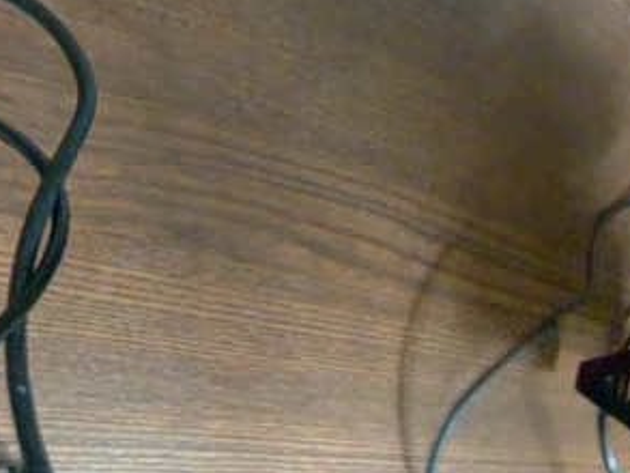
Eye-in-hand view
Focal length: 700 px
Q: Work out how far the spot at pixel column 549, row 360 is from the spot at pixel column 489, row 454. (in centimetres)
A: 6.0 centimetres
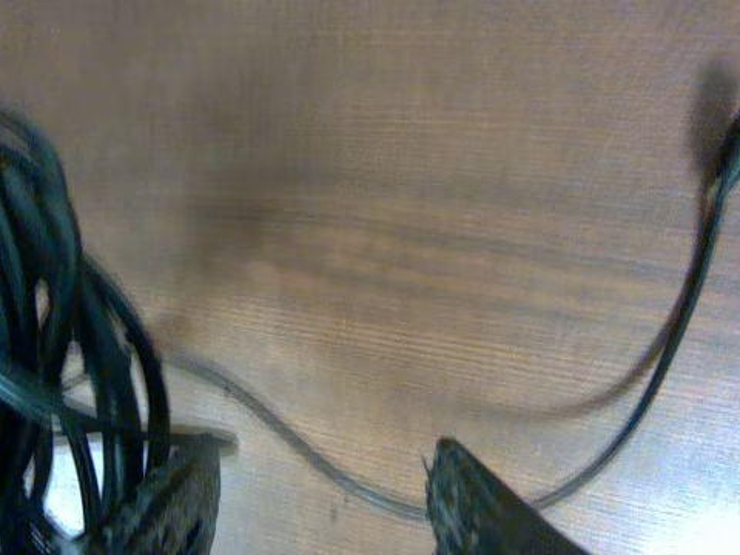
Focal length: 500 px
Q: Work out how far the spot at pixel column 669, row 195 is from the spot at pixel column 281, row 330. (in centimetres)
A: 16.0 centimetres
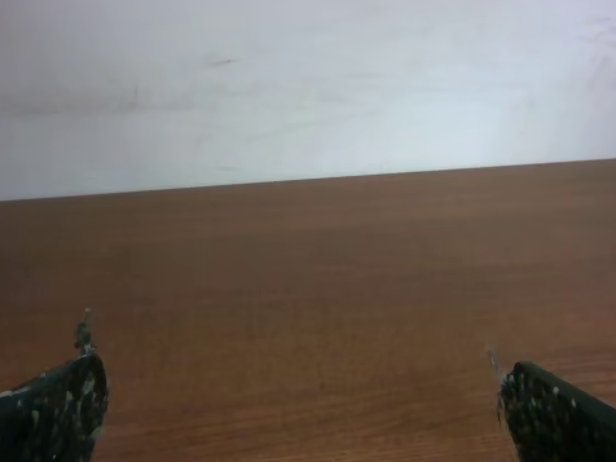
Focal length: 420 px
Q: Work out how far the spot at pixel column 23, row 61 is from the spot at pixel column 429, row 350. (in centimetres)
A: 57.9 centimetres
